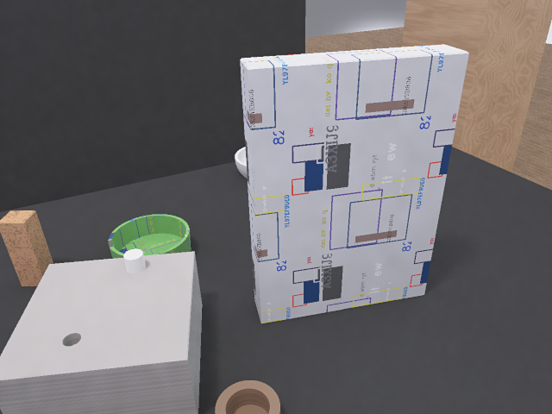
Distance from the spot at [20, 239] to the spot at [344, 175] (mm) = 213
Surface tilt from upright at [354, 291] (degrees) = 0
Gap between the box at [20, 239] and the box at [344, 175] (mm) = 146
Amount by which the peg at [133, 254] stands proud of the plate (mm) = 10
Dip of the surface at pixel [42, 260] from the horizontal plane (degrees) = 90
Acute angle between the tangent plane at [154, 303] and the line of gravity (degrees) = 90
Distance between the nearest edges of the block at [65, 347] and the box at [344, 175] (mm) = 34
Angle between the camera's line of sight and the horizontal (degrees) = 30
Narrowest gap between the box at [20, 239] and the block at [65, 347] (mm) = 41
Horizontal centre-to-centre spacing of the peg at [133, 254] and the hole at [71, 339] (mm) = 56
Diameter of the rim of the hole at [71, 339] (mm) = 8
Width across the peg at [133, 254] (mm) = 10
